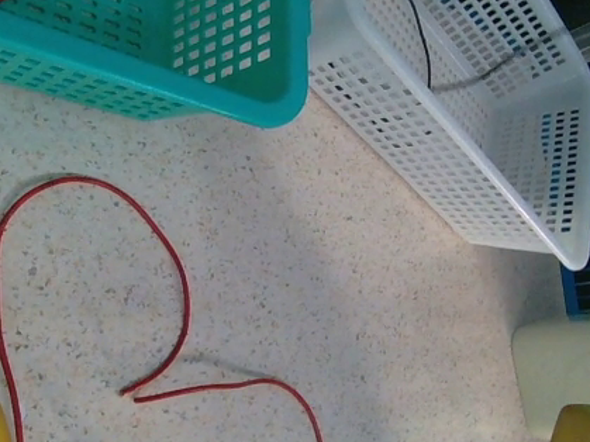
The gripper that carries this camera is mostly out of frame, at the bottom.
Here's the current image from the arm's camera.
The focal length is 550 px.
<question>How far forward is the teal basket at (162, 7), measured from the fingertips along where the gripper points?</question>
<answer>Approx. 32.0 cm.</answer>
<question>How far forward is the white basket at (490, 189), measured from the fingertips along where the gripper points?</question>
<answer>Approx. 33.8 cm.</answer>
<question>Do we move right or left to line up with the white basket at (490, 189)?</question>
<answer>Right.</answer>
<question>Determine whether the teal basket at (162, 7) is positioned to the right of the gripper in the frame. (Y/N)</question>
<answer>N.</answer>
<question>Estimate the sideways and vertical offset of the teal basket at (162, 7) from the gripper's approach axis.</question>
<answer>Left 7.8 cm / up 4.1 cm.</answer>
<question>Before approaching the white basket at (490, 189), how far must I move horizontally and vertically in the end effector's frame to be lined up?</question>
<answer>Right 16.8 cm / down 9.5 cm.</answer>
